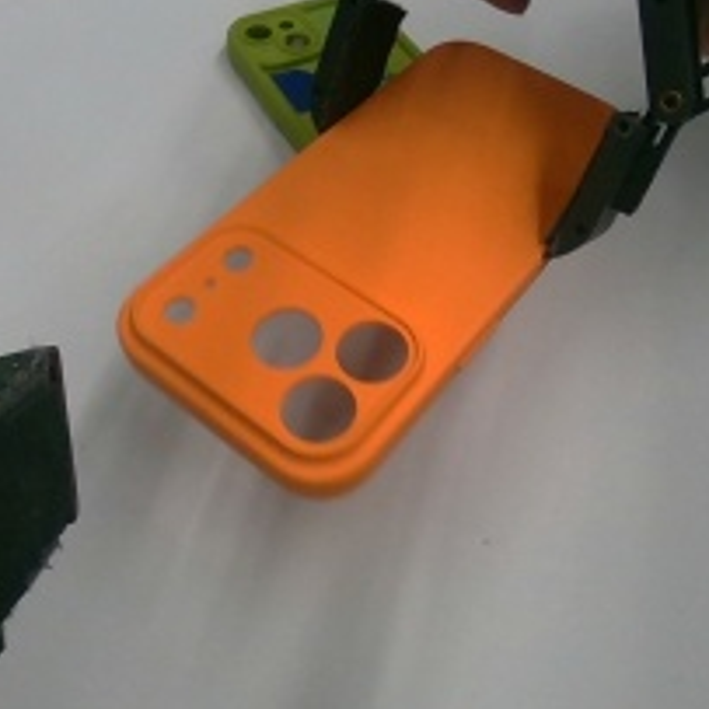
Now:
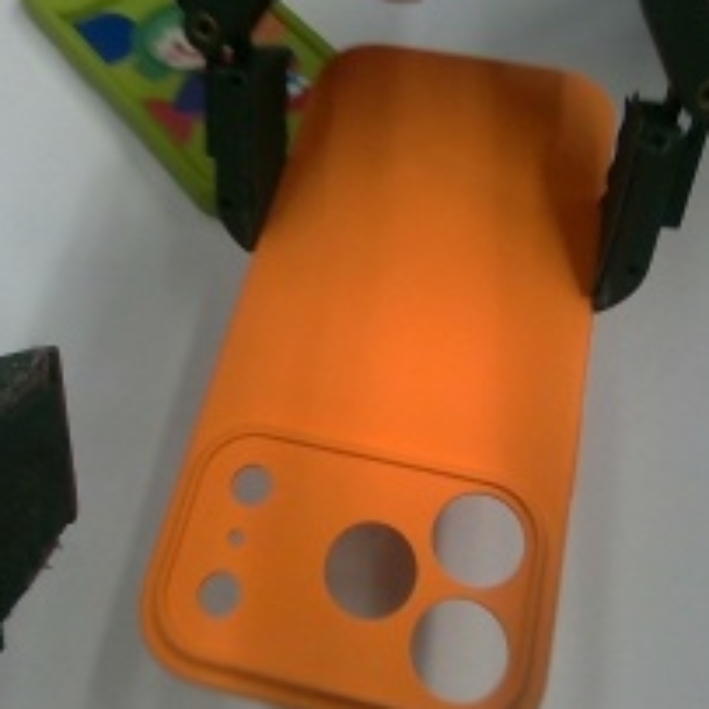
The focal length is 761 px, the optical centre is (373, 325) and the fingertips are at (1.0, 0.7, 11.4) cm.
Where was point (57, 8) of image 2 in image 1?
[260, 61]
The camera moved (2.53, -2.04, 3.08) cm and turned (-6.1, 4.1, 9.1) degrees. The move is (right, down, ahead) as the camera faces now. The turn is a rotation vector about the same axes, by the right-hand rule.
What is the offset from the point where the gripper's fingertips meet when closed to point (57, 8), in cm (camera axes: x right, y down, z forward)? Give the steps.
Match in image 1: (260, 61)
Lens distortion: small
With the camera's turn undone = (260, 61) rotated by (6.1, -4.1, -9.1) degrees = (148, -11)
Parallax in x = 148 - 57 = 91 px
Pixels from centre = 148 - 373 = -225 px
Depth = (focal length * move right - pixels from centre * move ahead) / parallax = (761 * 2.53 - (-225) * 3.08) / 91 = (1925.33 - (-693)) / 91 = 2618.33 / 91 = 28.8 cm
Right of the camera: about -12.1 cm
Down from the camera: about -12.1 cm
From the fingertips = (right, down, depth) - fingertips = (-12.1, -12.1, 28.8) - (1.0, 0.7, 11.4) = (-13.1, -12.8, 17.4) cm
Between the fingers? no
